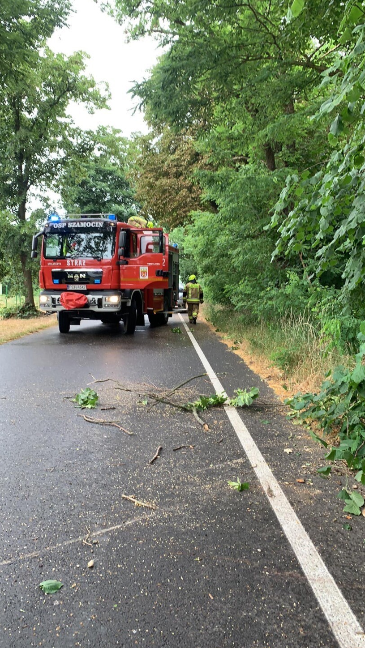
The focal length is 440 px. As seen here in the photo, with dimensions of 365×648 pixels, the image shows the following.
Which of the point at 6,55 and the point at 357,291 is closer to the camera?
the point at 357,291

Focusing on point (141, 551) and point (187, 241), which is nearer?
point (141, 551)

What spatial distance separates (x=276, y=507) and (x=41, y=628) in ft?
5.70

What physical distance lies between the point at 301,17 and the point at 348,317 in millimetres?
4295

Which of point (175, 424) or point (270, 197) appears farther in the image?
point (270, 197)

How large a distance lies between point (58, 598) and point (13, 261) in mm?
21059

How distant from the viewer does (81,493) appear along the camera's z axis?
3398 millimetres

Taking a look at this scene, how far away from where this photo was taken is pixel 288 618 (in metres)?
2.13

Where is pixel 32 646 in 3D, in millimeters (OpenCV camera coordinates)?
(-663, 1421, 1965)

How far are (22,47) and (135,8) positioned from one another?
2.56m

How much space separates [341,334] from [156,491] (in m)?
4.35

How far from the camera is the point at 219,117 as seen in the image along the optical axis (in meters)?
10.3

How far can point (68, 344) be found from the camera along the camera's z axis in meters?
11.8

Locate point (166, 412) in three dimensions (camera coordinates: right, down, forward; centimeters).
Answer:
(-20, 112, 563)

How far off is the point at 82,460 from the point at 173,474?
872mm

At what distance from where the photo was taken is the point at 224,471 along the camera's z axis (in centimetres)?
380

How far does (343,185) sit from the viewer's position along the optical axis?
10.9ft

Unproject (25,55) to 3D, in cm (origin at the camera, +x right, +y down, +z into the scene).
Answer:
(-328, -560, 922)

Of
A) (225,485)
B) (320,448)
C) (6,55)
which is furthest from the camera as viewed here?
(6,55)

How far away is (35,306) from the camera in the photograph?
21834mm

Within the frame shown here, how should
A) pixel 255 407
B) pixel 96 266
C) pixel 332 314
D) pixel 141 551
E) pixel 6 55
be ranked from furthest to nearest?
pixel 96 266
pixel 6 55
pixel 332 314
pixel 255 407
pixel 141 551

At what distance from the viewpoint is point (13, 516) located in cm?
304

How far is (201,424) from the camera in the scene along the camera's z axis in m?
5.13
